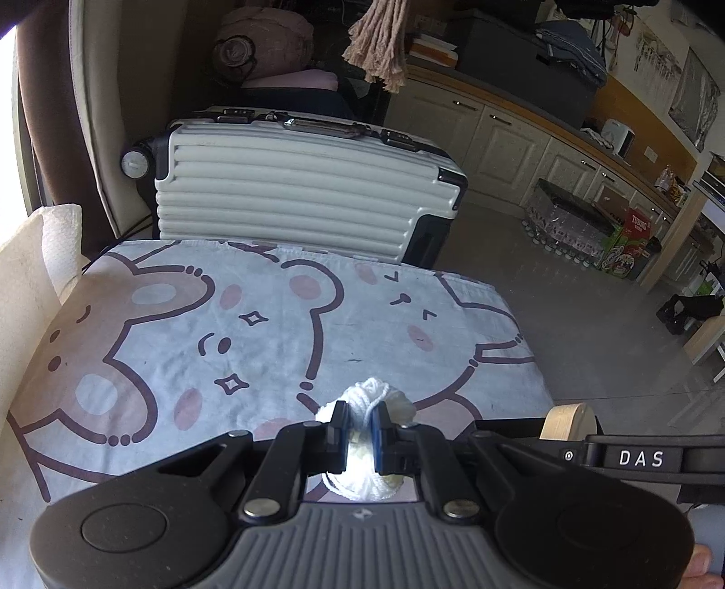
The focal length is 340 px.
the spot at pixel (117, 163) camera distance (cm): 35.9
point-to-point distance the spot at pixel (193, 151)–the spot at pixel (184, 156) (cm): 1.5
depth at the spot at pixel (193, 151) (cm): 38.3
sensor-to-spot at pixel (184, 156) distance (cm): 38.4
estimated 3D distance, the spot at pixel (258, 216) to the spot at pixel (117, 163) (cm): 24.9
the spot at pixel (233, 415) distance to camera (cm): 31.7
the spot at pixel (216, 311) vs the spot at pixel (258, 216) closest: spot at pixel (216, 311)
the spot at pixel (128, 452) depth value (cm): 25.7
